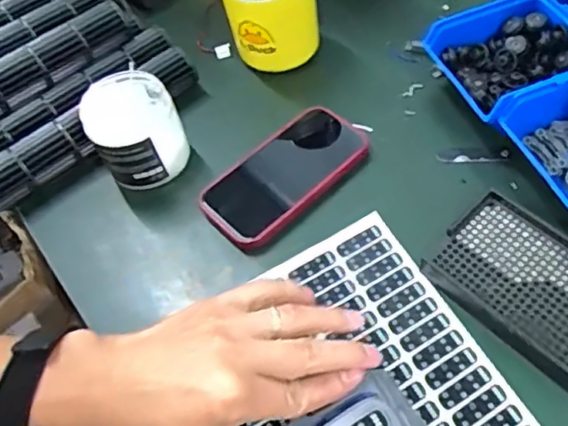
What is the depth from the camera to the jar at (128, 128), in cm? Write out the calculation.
Edge pixels: (104, 78), (170, 182)
Physical span parallel to the image plane ~ 11.1 cm
Apparent span = sqrt((170 - 104)**2 + (182 - 78)**2) = 123 px
Focal length ~ 600 px
Depth = focal length * physical span / apparent span = 600 * 11.1 / 123 = 54.1 cm
